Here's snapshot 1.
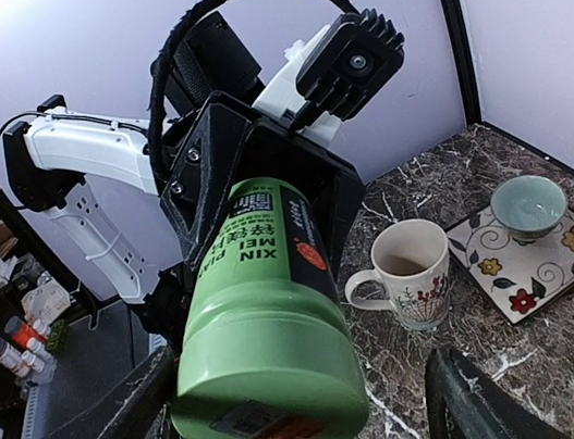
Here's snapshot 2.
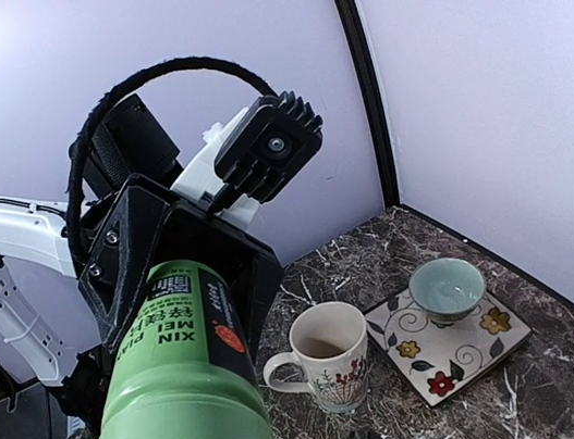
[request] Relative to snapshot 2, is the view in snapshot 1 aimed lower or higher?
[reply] lower
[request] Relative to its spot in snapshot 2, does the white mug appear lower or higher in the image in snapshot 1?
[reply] higher
